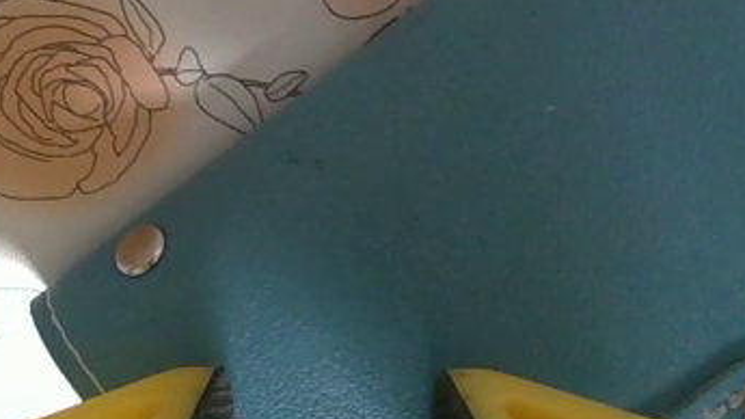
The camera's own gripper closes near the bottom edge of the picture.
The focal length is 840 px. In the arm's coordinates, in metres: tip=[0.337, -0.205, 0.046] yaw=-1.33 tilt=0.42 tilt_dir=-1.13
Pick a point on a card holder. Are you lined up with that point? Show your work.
Card holder: at (640, 141)
Where the gripper would land: (323, 382)
Error right in the picture: about 0.037 m
Error up in the picture: about 0.026 m
Picture right, in the arm's axes = (cos(yaw), sin(yaw)) = (cos(-1.33), sin(-1.33)) = (0.238, -0.971)
Picture up, in the arm's axes = (-sin(yaw), cos(yaw)) = (0.971, 0.238)
Move = error right * picture right + error up * picture up = 0.037 * (0.238, -0.971) + 0.026 * (0.971, 0.238) = (0.034, -0.030) m
New position = tip + move = (0.337, -0.205) + (0.034, -0.030) = (0.371, -0.235) m
Distance to move = sqrt(0.034^2 + (-0.030)^2) = 0.045 m
Lined up (within 0.02 m)? 0.045 >= 0.02, so no
